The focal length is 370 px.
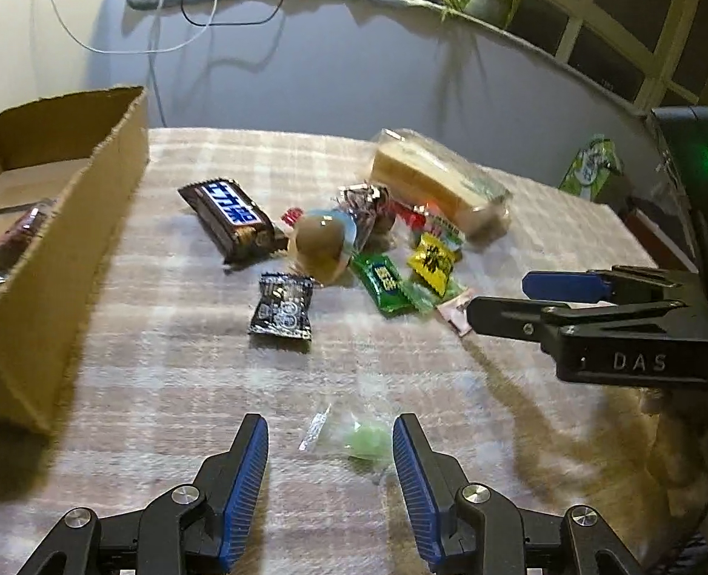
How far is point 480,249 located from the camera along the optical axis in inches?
10.69

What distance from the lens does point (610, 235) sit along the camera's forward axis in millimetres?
395

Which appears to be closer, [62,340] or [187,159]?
[62,340]

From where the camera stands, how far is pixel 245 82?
0.63m

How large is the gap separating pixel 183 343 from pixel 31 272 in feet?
0.25

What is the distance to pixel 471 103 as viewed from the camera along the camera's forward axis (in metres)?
0.74

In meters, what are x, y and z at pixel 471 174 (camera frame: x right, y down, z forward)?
(0.099, -0.096, 0.294)

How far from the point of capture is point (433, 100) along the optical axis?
0.72 metres

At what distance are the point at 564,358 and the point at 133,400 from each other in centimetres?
16.4

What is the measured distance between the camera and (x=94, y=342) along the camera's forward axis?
13.8 centimetres

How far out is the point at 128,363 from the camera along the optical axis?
0.14 meters

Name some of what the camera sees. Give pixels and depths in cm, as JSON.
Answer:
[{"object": "green package", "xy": [588, 165], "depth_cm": 80.2}, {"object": "cardboard box", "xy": [53, 263], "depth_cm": 10.7}, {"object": "dark chocolate bar", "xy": [229, 216], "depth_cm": 19.7}, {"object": "pink plaid cloth", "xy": [155, 385], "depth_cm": 13.3}, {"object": "black packet", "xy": [281, 306], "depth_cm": 17.1}]

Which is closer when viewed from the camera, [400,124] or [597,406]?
[597,406]

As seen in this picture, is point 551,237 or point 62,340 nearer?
point 62,340

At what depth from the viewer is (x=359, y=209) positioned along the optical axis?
21.0cm

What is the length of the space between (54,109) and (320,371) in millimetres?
305

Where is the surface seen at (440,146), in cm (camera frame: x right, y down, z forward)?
(7.9, -12.9, 31.7)

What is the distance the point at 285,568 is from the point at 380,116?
0.79 metres
